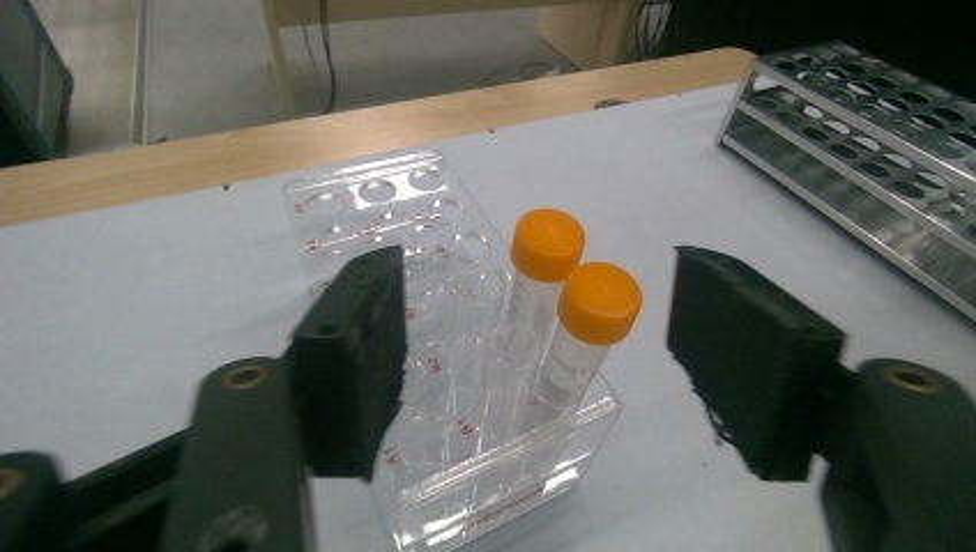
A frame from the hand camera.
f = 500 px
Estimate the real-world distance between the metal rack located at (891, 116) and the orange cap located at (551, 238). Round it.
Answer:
31 cm
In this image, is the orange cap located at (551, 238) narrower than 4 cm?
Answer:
Yes
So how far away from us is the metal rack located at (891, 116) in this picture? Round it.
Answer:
31 cm
